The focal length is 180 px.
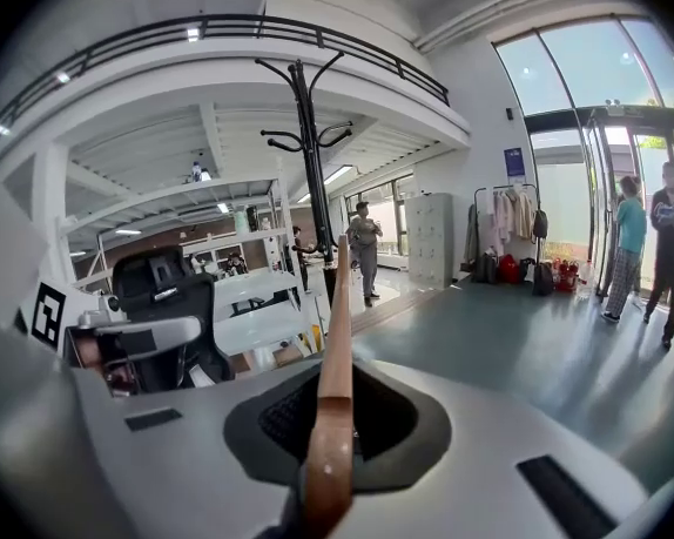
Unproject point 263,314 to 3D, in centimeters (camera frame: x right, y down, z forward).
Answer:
(-79.6, 48.1, 180.8)

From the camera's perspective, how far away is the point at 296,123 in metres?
2.04

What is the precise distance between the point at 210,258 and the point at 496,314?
23.473 feet

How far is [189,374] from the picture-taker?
1.871ft

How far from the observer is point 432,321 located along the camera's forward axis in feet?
5.95

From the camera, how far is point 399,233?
4730 millimetres

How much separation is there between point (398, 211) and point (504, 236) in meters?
2.85

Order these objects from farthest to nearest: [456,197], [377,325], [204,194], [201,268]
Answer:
[201,268], [456,197], [377,325], [204,194]

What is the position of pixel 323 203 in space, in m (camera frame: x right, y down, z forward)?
(-0.043, -0.208, 0.541)

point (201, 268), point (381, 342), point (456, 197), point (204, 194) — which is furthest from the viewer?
point (201, 268)

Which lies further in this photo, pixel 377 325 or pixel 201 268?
pixel 201 268

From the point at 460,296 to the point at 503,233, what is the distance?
1271mm

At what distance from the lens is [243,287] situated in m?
1.49

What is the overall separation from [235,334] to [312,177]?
156.8 cm

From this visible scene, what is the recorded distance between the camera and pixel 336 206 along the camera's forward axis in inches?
219.83

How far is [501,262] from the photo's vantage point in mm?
2221

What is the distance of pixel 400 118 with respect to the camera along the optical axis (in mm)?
1714

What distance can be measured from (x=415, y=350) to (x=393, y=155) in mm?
4119

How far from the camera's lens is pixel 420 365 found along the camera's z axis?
1.21m

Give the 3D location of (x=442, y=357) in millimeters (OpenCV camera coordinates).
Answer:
(865, 724, 1237)

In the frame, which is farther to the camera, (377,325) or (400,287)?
(400,287)

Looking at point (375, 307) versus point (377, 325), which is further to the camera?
point (375, 307)

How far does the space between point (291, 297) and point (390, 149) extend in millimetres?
3605
